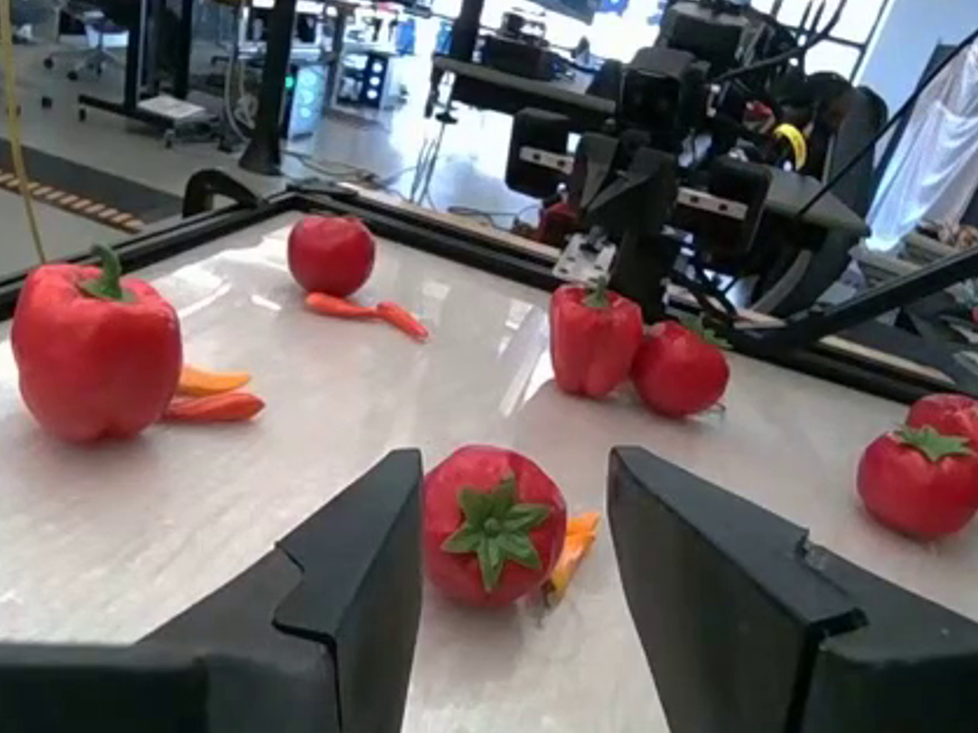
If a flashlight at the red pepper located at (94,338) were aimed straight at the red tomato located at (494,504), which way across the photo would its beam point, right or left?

Right

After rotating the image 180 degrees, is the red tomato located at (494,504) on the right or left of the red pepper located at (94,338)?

Left

